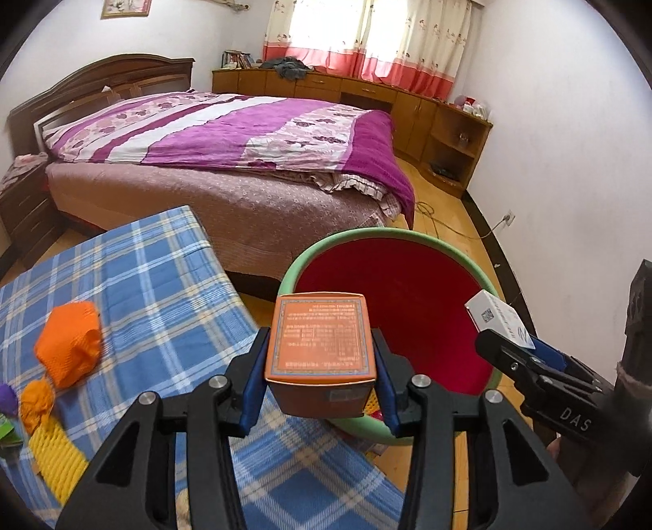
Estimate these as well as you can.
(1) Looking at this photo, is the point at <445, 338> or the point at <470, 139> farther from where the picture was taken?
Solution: The point at <470, 139>.
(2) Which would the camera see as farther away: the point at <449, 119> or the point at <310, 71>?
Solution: The point at <310, 71> is further away.
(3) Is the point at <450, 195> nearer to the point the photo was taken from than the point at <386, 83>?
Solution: yes
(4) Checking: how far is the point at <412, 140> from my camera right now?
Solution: Somewhere near 233cm.
